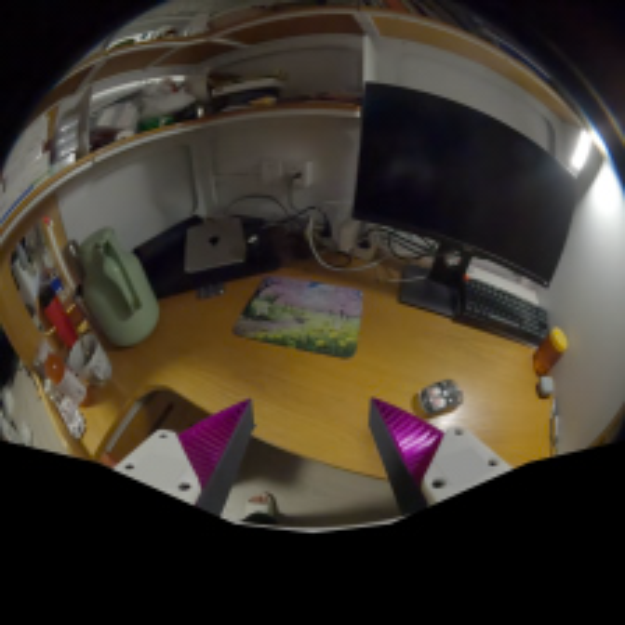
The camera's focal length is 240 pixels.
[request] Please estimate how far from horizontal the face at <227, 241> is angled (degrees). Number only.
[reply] 6
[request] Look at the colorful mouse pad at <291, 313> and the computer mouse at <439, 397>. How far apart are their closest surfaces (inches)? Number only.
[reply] 6.1
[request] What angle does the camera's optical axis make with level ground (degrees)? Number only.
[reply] 45
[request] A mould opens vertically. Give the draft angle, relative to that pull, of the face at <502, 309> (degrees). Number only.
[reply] 76
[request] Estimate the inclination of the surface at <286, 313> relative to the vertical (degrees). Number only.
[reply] 90
